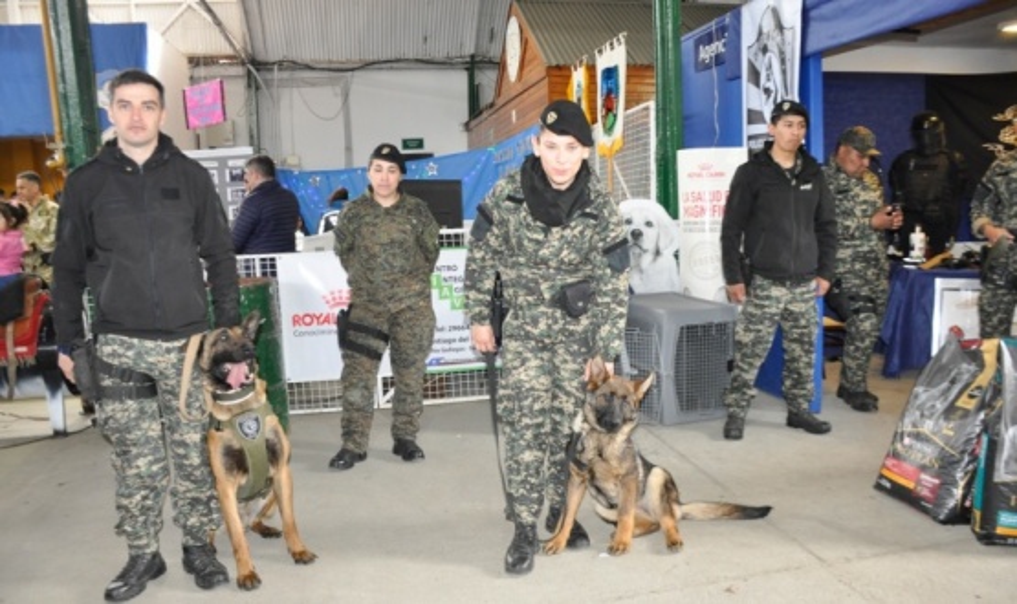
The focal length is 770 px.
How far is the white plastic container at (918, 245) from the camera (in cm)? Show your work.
Opposite edges: (918, 224), (918, 262)
Real size ≈ 32.4 cm
Apparent size = 262 − 224 = 38 px
Depth = focal length × real size / apparent size = 770 × 32.4 / 38 = 656.5 cm
